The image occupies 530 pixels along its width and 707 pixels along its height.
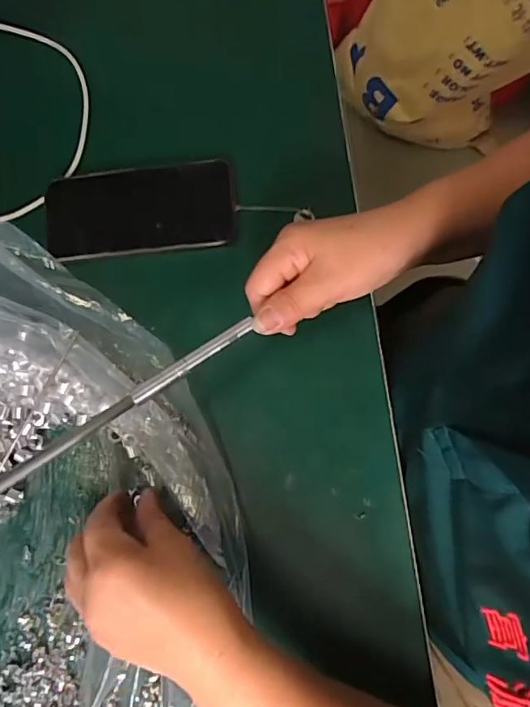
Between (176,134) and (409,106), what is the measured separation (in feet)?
2.509

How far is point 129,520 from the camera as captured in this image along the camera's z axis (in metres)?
0.349

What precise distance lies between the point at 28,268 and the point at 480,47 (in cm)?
93.0

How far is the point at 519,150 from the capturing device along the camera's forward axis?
0.349 m

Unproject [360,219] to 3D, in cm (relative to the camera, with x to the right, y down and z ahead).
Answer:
(6.1, -8.7, 33.1)

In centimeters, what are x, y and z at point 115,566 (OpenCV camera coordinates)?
(-8.7, 12.2, 27.5)

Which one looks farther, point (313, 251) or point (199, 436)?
point (199, 436)

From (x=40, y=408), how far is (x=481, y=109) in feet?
3.912

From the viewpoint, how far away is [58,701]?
13.21 inches

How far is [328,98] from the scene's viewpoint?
453 millimetres

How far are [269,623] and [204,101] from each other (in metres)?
0.447

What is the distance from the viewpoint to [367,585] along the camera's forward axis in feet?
1.176

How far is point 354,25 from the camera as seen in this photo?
1.206 m

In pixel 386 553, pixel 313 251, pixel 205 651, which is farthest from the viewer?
pixel 386 553

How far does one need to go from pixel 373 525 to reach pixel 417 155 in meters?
1.117

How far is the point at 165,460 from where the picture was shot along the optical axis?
360 millimetres

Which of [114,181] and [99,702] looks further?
[114,181]

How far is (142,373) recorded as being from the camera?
385 mm

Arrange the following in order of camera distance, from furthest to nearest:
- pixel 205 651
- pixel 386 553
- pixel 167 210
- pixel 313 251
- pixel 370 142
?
1. pixel 370 142
2. pixel 167 210
3. pixel 386 553
4. pixel 313 251
5. pixel 205 651

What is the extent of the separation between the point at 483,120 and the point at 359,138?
28.1 cm

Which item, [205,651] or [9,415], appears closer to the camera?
[205,651]

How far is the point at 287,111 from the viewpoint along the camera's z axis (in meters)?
0.463

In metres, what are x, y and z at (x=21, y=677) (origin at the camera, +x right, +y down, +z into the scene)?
(-0.179, 0.236, 0.342)
